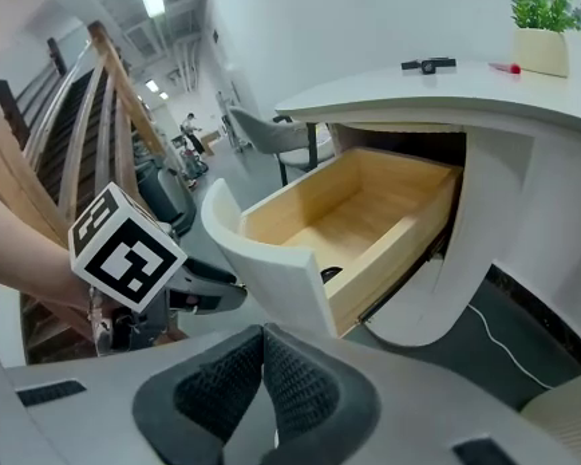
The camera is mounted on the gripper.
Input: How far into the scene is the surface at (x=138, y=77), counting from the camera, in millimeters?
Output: 2857mm
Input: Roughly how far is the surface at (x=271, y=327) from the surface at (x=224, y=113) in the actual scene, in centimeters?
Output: 429.5cm
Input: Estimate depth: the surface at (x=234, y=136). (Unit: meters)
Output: 3.733m
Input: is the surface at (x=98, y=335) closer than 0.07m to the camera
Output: No
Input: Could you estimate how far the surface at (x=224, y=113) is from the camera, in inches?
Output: 135.9in
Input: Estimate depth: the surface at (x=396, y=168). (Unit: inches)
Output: 13.9in
